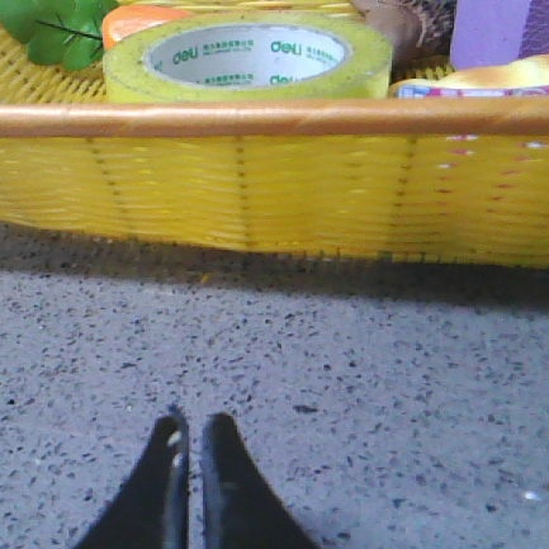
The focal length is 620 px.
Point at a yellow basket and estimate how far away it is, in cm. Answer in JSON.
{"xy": [424, 180], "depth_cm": 17.7}
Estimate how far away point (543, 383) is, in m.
0.175
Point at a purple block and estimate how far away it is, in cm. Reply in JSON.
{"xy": [496, 32], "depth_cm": 29.3}
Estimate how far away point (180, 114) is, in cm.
16.9
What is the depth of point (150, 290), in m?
0.222
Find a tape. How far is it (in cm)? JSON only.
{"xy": [228, 56], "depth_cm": 28.8}
